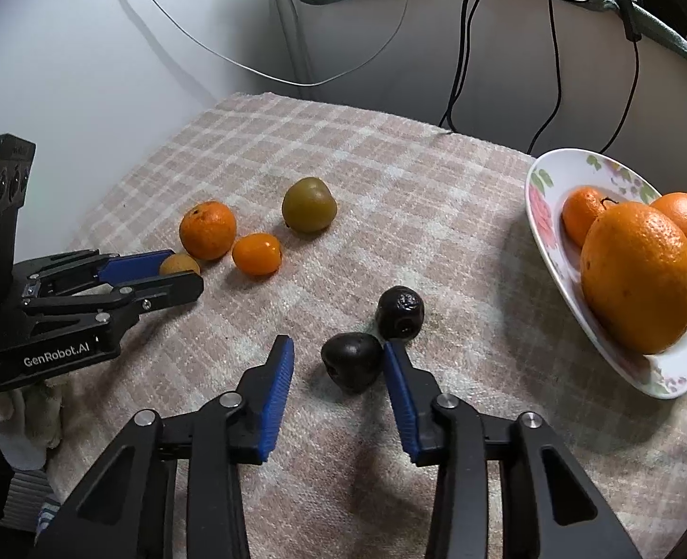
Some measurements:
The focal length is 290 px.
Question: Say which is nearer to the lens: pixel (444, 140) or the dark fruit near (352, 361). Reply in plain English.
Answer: The dark fruit near (352, 361) is in front.

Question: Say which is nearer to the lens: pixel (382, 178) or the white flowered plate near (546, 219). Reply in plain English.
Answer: The white flowered plate near (546, 219) is in front.

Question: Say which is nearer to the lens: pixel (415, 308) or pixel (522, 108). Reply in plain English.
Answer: Pixel (415, 308) is in front.

